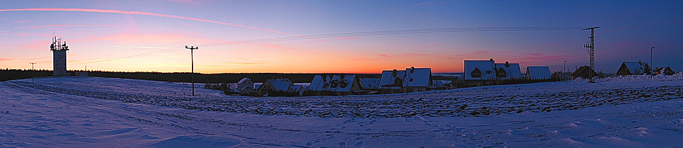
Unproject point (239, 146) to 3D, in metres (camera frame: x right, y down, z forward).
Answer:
(-2.27, 1.61, 8.13)

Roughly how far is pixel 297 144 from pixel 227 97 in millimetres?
26596

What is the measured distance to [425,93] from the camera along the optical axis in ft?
98.8

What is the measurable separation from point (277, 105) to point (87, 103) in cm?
1083

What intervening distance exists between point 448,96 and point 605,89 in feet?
30.1

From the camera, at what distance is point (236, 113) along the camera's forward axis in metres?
15.3

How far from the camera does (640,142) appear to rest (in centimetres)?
711

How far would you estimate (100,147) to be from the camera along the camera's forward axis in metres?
8.08

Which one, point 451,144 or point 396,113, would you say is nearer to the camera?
point 451,144

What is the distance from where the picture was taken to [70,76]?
7000 cm

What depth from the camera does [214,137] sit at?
9.18m

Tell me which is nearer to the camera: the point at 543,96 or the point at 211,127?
the point at 211,127

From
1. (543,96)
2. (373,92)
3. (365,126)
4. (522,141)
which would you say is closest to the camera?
(522,141)

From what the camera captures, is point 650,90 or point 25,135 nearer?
point 25,135

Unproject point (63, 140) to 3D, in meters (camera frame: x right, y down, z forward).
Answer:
(-6.63, 1.59, 8.75)

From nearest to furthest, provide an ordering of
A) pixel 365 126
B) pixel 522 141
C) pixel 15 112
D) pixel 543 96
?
1. pixel 522 141
2. pixel 365 126
3. pixel 15 112
4. pixel 543 96

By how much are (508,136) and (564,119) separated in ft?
12.2

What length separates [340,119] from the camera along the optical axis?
12.9 m

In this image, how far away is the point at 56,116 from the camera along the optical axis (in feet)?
42.9

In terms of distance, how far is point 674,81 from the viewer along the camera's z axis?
26.1 metres

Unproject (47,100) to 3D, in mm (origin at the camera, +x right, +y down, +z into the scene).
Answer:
(-16913, 1552, 21156)

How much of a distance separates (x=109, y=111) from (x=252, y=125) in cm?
846

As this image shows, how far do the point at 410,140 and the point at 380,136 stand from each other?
933mm
